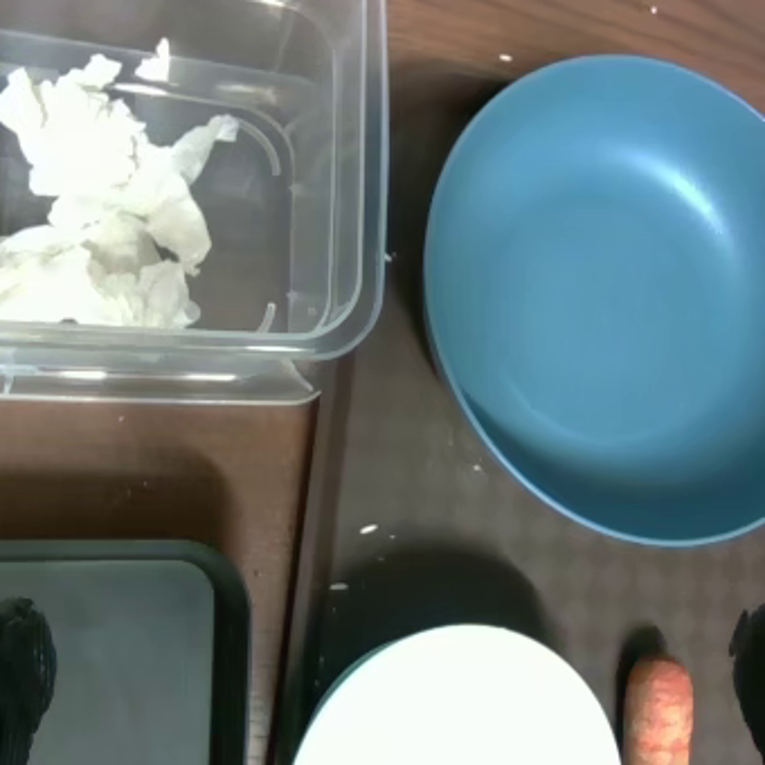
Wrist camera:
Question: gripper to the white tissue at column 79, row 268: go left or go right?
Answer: The answer is left.

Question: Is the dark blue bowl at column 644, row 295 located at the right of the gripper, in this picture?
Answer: yes

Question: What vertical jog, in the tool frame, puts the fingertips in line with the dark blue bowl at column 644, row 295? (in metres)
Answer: Move the gripper 0.042 metres down.

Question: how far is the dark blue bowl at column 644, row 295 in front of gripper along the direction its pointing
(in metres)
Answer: Approximately 0.258 metres.

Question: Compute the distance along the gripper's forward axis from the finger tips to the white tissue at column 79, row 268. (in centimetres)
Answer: Approximately 17.2 centimetres.

